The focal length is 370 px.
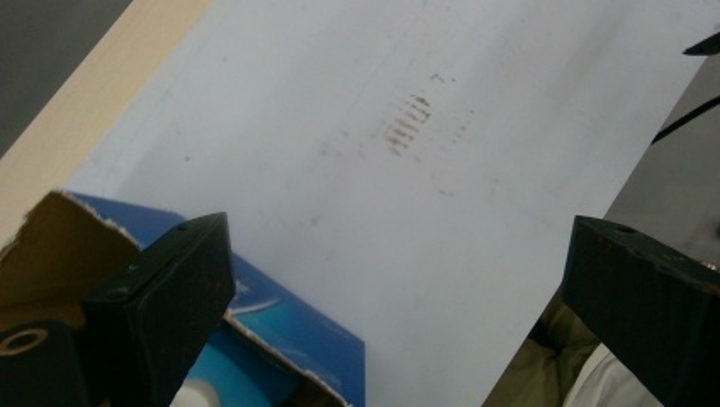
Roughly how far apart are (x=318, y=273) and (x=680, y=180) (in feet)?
4.174

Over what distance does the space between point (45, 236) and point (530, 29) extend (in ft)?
1.641

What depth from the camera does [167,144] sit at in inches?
15.87

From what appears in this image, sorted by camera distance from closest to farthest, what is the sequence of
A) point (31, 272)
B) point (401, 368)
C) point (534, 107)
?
point (31, 272) → point (401, 368) → point (534, 107)

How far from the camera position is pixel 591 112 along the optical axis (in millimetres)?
420

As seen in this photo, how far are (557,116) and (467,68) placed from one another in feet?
0.380

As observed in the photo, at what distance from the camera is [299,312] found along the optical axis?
1.119ft

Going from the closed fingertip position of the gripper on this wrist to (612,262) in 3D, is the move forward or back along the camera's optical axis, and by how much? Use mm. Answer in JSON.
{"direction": "back", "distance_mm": 35}

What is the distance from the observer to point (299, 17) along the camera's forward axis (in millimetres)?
419

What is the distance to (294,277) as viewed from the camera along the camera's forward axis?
390 millimetres

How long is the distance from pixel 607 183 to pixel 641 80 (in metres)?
0.133

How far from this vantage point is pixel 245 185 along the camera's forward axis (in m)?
0.401

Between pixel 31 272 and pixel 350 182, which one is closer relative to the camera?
pixel 31 272

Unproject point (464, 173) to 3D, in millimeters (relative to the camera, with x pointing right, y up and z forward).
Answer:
(115, 34, 407)

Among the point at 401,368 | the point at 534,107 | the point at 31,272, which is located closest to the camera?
the point at 31,272

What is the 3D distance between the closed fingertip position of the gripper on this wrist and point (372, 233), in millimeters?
285

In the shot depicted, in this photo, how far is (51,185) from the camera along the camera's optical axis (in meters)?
0.392

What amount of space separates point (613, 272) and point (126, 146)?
0.454 m

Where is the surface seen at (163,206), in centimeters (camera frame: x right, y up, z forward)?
(-21.1, -0.2, 39.4)

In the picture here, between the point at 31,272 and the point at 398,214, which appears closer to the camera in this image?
the point at 31,272

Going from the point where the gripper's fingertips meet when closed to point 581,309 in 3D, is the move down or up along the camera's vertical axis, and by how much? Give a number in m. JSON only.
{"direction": "down", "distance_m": 0.018}

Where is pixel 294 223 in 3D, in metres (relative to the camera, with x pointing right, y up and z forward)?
(-0.070, -0.020, 0.397)

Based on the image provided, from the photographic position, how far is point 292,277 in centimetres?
39.0

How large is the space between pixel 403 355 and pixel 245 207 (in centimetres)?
22.9

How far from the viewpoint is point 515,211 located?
0.405 metres

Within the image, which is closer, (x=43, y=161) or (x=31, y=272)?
(x=31, y=272)

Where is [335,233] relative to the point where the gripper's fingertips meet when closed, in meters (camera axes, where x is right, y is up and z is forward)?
(-0.036, -0.024, 0.283)
